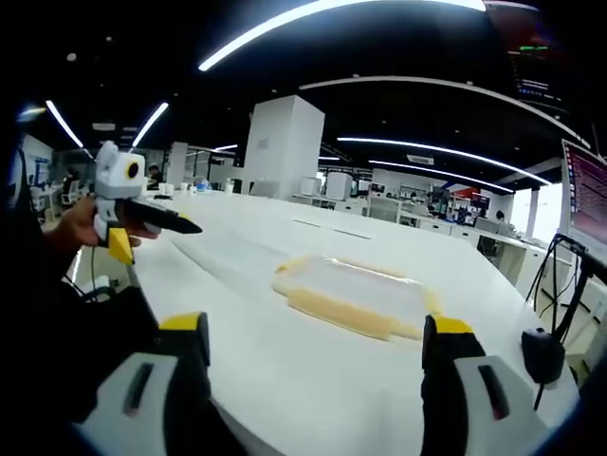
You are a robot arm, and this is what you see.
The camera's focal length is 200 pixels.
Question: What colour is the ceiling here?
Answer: Black

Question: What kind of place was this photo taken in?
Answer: An open-plan office

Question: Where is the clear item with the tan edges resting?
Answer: It is lying on the white table.

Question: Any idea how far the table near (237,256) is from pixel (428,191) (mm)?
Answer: ~5835 mm

